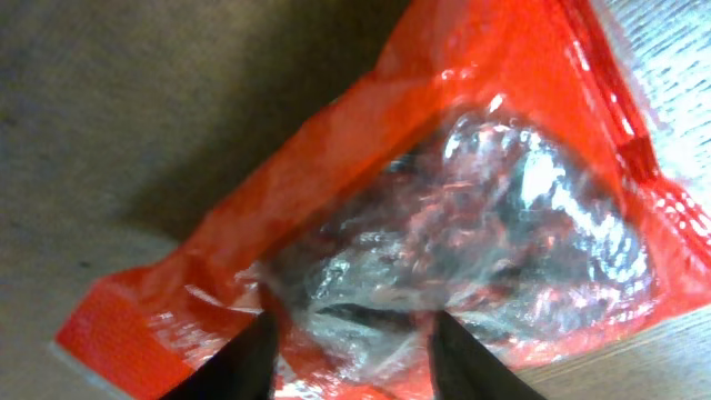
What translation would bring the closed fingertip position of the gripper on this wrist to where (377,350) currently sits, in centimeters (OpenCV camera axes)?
(0.7, 0.9, 0.9)

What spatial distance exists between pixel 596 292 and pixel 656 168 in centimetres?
3.8

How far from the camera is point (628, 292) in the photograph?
0.348 ft

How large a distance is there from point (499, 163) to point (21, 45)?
0.13 m

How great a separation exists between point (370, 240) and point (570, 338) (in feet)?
0.24

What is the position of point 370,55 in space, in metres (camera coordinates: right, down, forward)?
(0.004, -0.035, 0.088)

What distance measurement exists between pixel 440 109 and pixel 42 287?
15.7cm

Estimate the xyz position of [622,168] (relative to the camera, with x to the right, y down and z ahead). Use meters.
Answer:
(0.073, -0.008, 0.096)

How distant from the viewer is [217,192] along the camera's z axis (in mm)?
110

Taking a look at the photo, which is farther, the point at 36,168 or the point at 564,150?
the point at 36,168

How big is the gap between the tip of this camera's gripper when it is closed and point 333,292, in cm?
1.1

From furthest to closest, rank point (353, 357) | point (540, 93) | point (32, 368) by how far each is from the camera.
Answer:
point (32, 368), point (353, 357), point (540, 93)

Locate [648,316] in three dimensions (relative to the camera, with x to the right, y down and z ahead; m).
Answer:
(0.096, 0.038, 0.116)

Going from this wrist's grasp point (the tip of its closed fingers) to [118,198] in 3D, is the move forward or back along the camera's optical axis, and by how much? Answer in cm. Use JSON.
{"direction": "forward", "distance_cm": 1.8}

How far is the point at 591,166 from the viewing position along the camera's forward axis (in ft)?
0.30

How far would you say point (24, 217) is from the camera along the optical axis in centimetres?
11.9

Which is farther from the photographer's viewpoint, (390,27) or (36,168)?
(36,168)

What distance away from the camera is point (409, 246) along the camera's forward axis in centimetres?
9.2

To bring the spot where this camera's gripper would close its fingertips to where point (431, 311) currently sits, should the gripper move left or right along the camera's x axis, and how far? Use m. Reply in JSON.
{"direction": "right", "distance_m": 0.022}

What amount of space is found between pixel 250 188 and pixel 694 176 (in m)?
0.12

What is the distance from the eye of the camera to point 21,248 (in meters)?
0.13

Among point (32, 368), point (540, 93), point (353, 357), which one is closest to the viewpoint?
point (540, 93)

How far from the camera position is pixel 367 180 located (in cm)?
8.7

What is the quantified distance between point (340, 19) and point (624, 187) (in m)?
0.09

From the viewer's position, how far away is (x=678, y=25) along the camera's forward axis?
0.08 m

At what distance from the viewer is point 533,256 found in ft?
0.32
